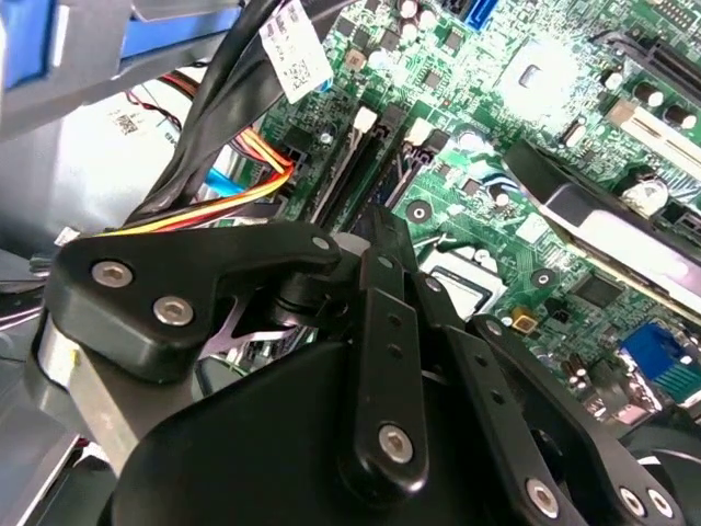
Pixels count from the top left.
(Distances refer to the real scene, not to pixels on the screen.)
how far away is pixel (x=186, y=392) from pixel (x=438, y=228)
=> 0.154 meters
What is the distance between the camera and pixel (x=186, y=392)?
=> 0.075 meters
How far is pixel (x=514, y=170) from me, looking through this camera?
=> 0.147 meters
Is pixel (x=610, y=460) at less than 0.04 meters from the camera?
=> No
What's the depth of pixel (x=210, y=106) in this frame?
=> 0.117 meters
Work out how far pixel (x=690, y=368) is from the camera's viewpoint.
=> 0.213 meters
What's the camera depth reading for pixel (x=438, y=228)?
=> 0.207 meters
